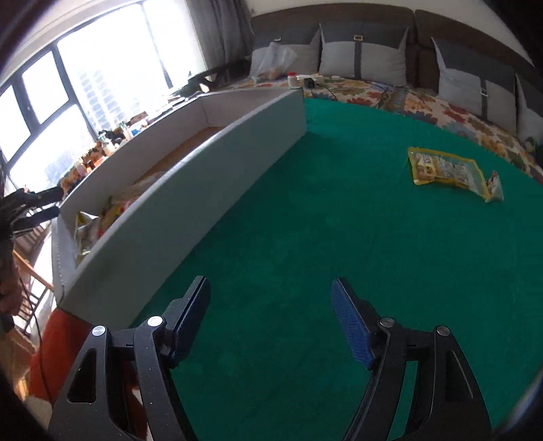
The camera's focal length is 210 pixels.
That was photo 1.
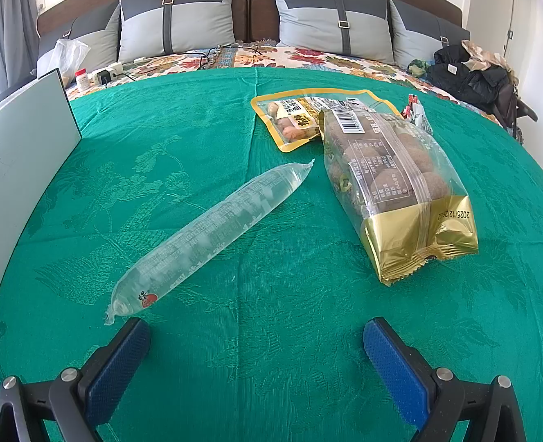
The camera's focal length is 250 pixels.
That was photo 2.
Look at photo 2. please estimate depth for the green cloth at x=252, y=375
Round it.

9 centimeters

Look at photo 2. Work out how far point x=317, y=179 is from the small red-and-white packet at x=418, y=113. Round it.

16 centimeters

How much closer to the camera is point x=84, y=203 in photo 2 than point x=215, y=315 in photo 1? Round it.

3 centimeters

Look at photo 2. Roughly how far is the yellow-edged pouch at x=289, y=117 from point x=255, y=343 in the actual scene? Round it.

18 centimeters

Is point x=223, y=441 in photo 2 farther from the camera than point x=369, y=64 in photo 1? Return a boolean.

False

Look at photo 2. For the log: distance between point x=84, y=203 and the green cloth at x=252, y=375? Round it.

18 centimeters

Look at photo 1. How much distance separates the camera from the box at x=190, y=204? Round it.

23 centimeters

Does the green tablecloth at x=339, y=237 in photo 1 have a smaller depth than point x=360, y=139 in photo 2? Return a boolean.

False

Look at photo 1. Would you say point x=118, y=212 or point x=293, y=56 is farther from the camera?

Point x=293, y=56

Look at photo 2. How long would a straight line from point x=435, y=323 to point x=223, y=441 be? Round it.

12 centimeters

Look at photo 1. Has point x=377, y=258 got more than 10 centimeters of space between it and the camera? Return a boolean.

True

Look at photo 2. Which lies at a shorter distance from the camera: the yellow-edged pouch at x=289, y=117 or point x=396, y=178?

Point x=396, y=178

